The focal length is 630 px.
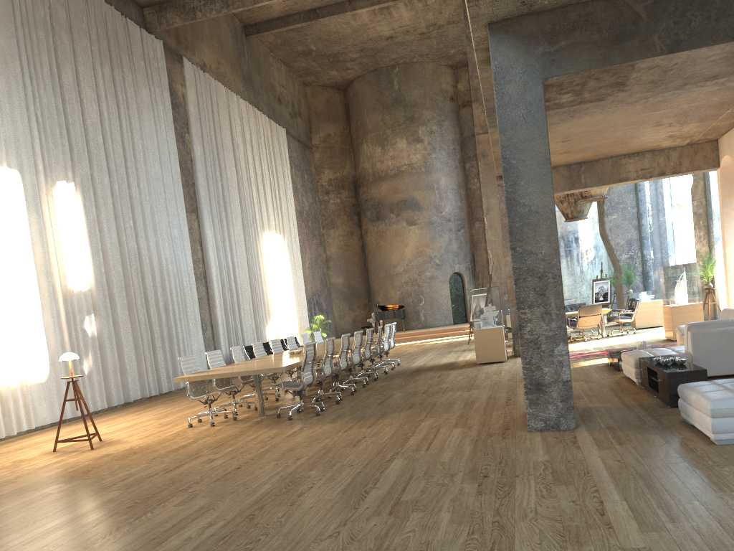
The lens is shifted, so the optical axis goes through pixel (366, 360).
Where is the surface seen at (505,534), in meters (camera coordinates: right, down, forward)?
(0.79, 0.98, 3.58)

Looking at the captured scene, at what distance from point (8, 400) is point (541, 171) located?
8.71 metres

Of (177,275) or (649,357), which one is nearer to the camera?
(649,357)

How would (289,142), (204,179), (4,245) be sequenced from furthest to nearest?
1. (289,142)
2. (204,179)
3. (4,245)

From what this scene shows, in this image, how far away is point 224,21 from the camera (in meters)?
20.1

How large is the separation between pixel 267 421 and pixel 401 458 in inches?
140

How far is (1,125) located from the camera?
34.2 ft

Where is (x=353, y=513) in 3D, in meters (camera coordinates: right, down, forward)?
(-0.09, 1.04, 4.28)

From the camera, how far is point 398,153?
88.5 feet

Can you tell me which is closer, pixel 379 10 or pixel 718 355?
pixel 718 355

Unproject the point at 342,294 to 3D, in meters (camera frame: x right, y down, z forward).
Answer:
(-1.10, -3.02, 28.73)

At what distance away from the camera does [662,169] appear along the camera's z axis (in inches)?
495

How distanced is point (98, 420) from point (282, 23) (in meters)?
16.1

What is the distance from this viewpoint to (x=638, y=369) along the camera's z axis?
26.3ft

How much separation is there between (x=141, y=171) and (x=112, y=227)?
2029mm

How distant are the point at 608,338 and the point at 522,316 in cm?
1029

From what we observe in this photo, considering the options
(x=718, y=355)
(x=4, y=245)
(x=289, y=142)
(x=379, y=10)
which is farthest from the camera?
(x=289, y=142)

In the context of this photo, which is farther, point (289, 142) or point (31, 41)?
point (289, 142)

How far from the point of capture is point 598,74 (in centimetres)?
582

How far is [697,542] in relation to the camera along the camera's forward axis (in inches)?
125

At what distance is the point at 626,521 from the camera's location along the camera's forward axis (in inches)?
140

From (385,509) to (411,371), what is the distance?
906 cm

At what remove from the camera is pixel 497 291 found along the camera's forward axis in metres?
48.7
